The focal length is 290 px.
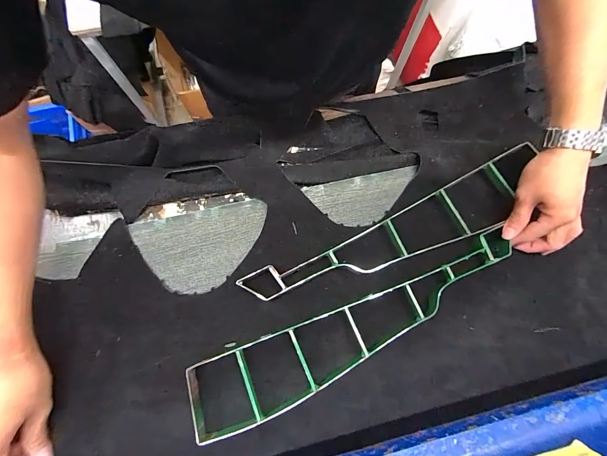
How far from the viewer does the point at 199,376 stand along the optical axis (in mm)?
381

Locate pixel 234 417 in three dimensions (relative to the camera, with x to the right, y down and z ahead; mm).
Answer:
(-89, 244, 371)

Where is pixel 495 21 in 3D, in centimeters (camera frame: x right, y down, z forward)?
(73.4, -78.6, 113.2)

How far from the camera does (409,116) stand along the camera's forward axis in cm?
50.5

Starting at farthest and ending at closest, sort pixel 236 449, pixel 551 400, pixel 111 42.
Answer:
pixel 111 42 > pixel 236 449 > pixel 551 400

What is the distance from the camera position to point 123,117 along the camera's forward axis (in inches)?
48.74

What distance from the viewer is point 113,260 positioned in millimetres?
425

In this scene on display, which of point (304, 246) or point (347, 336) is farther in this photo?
point (304, 246)

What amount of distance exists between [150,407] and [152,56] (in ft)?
5.52

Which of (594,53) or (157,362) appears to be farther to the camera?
(157,362)

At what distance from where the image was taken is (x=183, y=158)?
0.46 meters

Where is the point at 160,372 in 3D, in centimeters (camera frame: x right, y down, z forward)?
(-19.2, 19.3, 38.9)

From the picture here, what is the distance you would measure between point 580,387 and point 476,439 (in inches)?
5.05

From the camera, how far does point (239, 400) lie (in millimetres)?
382

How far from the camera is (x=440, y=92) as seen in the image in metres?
0.50

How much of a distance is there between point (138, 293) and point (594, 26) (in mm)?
616

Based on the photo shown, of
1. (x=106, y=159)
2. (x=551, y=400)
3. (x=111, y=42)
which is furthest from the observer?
(x=111, y=42)

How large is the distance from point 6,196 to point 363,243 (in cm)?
41.4

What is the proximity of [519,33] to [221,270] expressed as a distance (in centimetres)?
133.8

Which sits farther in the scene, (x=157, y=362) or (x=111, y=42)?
(x=111, y=42)

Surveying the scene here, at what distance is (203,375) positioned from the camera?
15.08 inches

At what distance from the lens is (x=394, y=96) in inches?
19.52

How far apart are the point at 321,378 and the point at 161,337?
0.743 ft
